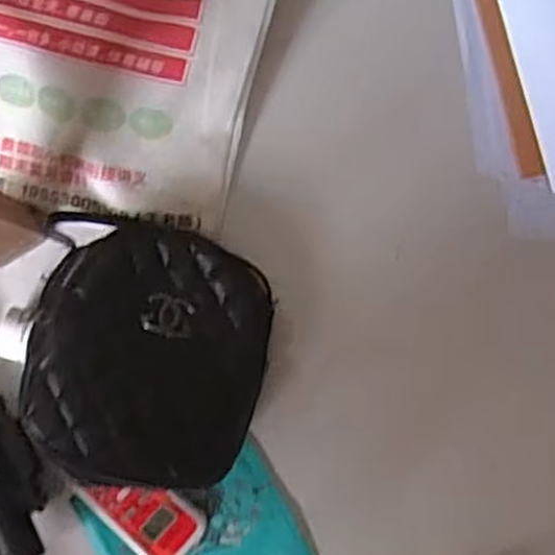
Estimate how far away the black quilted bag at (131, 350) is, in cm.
61.4
